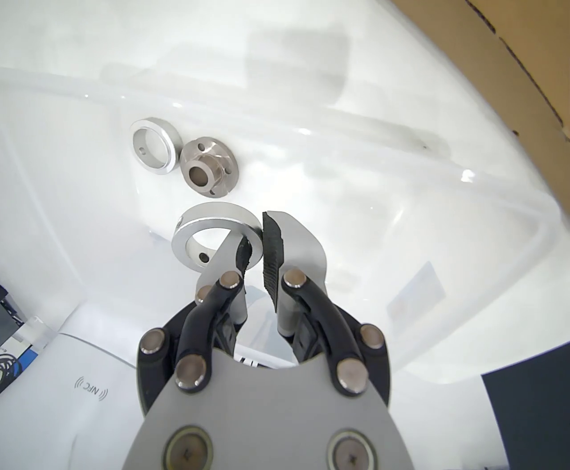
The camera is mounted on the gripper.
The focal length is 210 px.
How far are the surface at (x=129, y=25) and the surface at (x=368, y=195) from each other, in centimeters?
22.9 centimeters

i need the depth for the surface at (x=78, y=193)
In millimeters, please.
275 millimeters

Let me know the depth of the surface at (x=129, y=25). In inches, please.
5.9 inches

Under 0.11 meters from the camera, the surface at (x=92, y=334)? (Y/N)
N

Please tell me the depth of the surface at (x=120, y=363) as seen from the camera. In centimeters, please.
25.6 centimeters

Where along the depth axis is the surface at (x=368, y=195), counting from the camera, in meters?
0.181 meters

